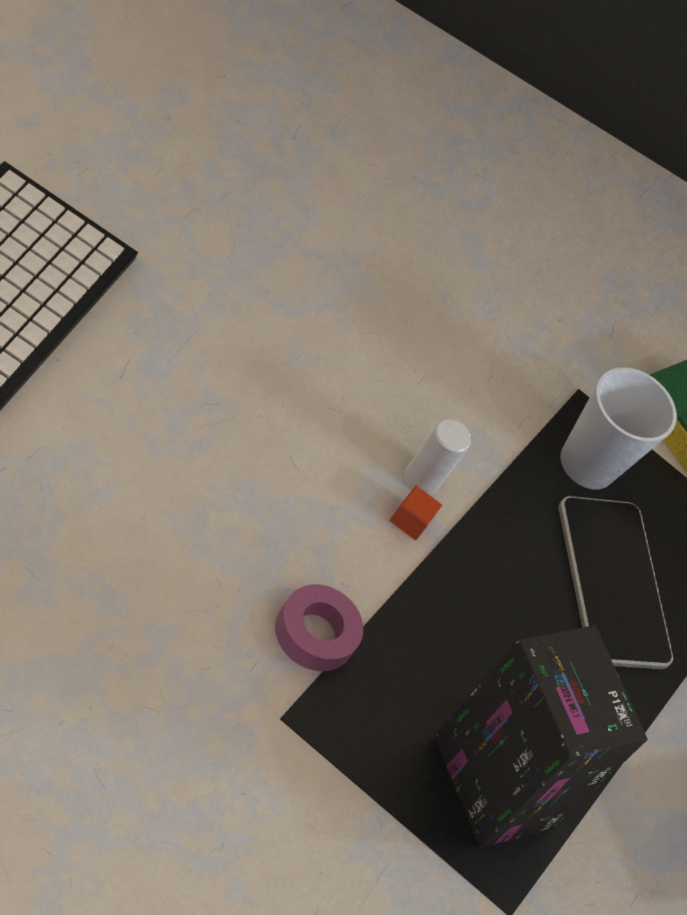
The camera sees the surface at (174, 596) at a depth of 1.58 m.
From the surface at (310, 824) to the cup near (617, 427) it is 0.41 m.
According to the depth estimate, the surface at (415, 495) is 1.67 m from the camera.
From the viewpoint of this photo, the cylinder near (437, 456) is 1.67 m away.
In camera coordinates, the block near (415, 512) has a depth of 1.67 m.
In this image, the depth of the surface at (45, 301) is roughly 1.67 m.
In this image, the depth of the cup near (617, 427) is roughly 1.70 m.
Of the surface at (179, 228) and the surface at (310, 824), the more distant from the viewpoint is the surface at (179, 228).
